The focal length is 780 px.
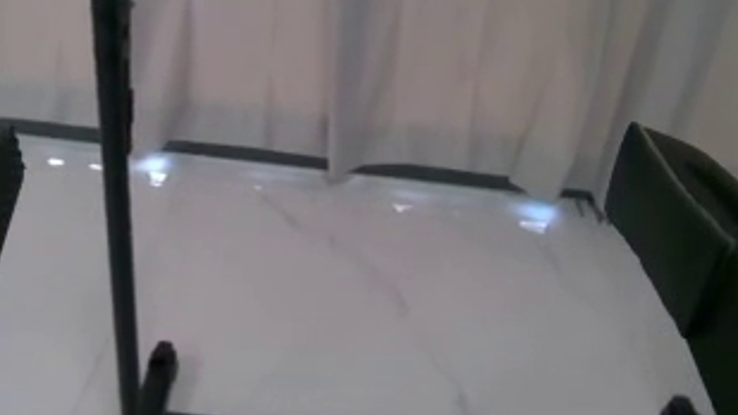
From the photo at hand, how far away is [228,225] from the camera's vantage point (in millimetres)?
1416

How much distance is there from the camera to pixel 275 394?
108.6 cm

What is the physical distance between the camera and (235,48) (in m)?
1.52

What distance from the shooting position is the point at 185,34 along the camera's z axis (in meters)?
1.50

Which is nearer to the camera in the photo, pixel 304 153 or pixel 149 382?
pixel 149 382

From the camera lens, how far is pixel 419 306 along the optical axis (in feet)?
4.27

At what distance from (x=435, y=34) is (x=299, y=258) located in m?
0.51

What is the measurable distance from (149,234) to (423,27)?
65.0 cm

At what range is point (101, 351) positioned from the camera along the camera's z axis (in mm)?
1098

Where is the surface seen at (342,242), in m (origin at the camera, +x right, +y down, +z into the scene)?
(-0.052, 0.063, 1.422)

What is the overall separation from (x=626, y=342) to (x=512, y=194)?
0.42 m

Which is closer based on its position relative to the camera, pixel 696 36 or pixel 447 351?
pixel 447 351

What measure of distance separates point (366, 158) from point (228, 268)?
42.6 cm

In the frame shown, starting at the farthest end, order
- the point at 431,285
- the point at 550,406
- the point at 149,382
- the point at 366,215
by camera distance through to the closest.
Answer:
1. the point at 366,215
2. the point at 431,285
3. the point at 550,406
4. the point at 149,382

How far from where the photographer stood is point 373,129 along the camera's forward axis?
158.2 centimetres

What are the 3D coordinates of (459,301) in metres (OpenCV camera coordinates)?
(0.144, 0.156, 1.323)

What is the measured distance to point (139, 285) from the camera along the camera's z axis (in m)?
1.24

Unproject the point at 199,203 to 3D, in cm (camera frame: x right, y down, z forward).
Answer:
(-32.8, -0.6, 146.4)

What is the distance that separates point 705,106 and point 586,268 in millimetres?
392

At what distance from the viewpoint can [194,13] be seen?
1484mm

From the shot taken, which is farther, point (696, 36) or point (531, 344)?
point (696, 36)

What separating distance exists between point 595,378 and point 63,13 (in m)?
1.16

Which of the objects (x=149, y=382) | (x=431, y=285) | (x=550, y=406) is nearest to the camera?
(x=149, y=382)
